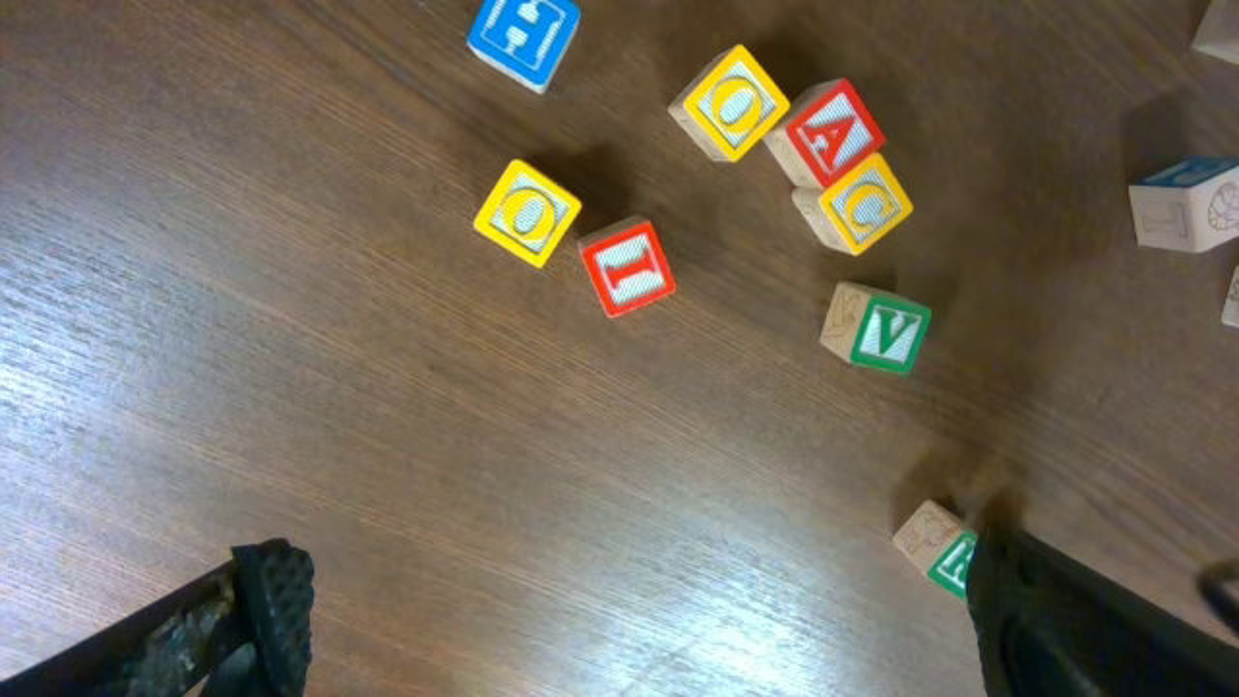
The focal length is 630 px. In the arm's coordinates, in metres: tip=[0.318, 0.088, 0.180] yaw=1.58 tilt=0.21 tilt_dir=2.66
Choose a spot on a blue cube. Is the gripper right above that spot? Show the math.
Blue cube: pixel (523, 31)
Going straight down, the gripper lands at: (576, 311)
Error right in the image ~ -0.019 m
Error up in the image ~ 0.106 m
Image right, in the arm's axes = (cos(yaw), sin(yaw)) = (cos(1.58), sin(1.58)) = (-0.009, 1.000)
Image up, in the arm's axes = (-sin(yaw), cos(yaw)) = (-1.000, -0.009)
Move = error right * image right + error up * image up = -0.019 * (-0.009, 1.000) + 0.106 * (-1.000, -0.009) = (-0.106, -0.020) m
New position = tip + move = (0.318, 0.088) + (-0.106, -0.020) = (0.212, 0.068) m
Length of the move = sqrt((-0.106)**2 + (-0.020)**2) = 0.108 m
Lined up (within 0.02 m)? 0.108 >= 0.02, so no
